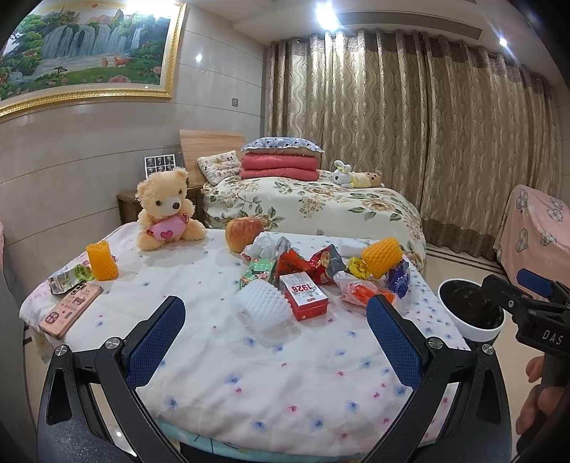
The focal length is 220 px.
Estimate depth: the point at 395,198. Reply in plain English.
In this image, the depth of the point at 395,198 is roughly 118 centimetres.
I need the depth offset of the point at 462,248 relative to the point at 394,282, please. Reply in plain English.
Subtracting the depth of the point at 394,282 from that of the point at 462,248 gives 126 centimetres.
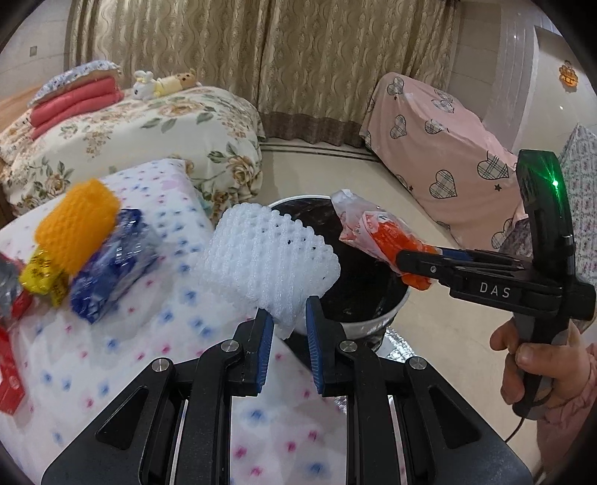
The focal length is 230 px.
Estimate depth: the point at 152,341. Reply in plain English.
In this image, the depth of the point at 152,341 is roughly 13 centimetres.
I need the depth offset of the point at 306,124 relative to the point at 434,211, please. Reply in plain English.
Subtracting the depth of the point at 434,211 from that of the point at 306,124 gives 55 centimetres.
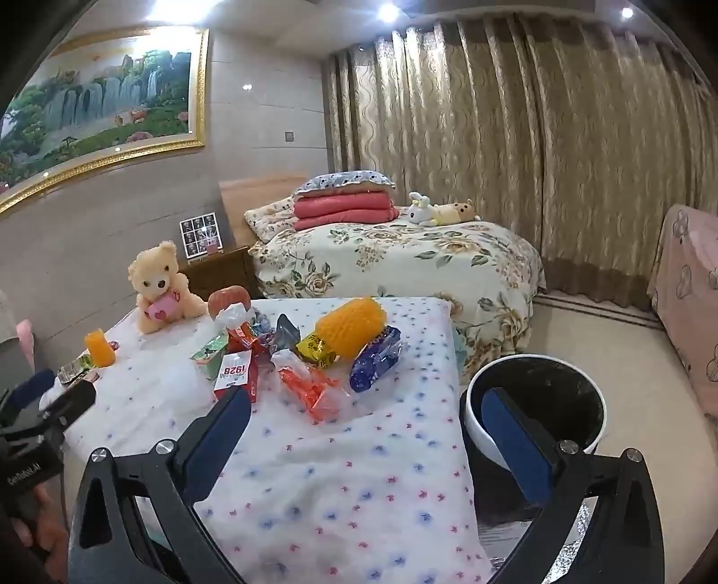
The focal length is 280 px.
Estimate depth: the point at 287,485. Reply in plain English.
In this image, the depth of the point at 287,485 is roughly 20 centimetres.
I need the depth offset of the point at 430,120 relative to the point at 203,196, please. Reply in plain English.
Subtracting the depth of the point at 203,196 from that of the point at 430,120 gives 23 centimetres.
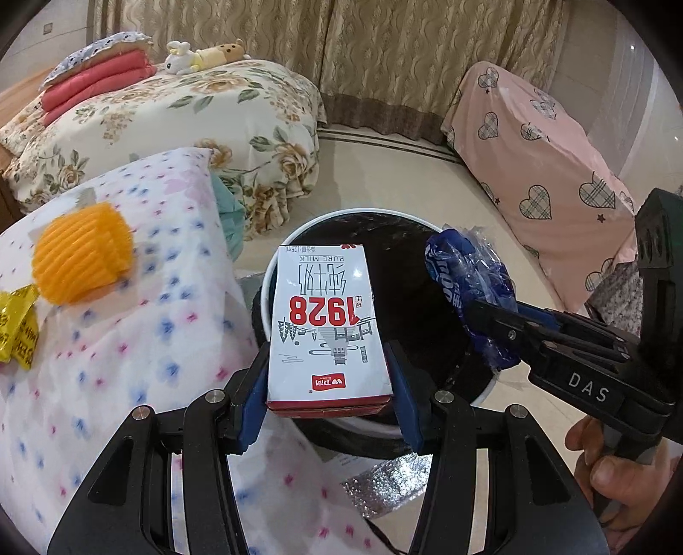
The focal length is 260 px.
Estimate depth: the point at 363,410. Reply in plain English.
In this image, the depth of the point at 363,410 is roughly 10 centimetres.
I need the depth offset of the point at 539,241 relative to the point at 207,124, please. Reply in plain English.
Subtracting the depth of the point at 207,124 from that of the point at 539,241 gives 42 centimetres.
